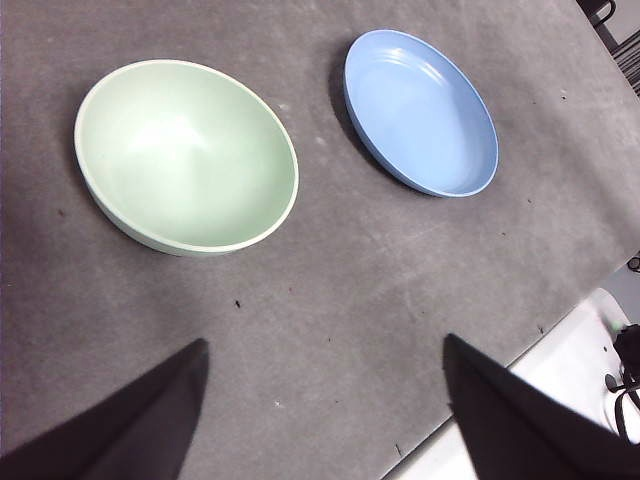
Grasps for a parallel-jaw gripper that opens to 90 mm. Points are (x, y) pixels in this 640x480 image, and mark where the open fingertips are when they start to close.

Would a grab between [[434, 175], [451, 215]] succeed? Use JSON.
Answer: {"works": true}

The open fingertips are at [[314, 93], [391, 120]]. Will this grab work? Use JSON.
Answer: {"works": true}

